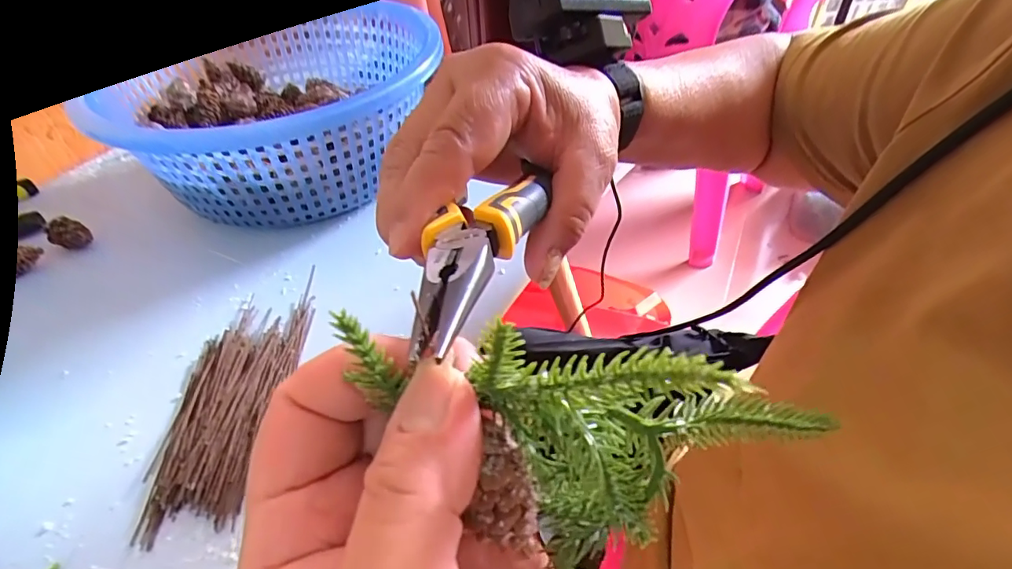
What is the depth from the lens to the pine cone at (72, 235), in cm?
40.7
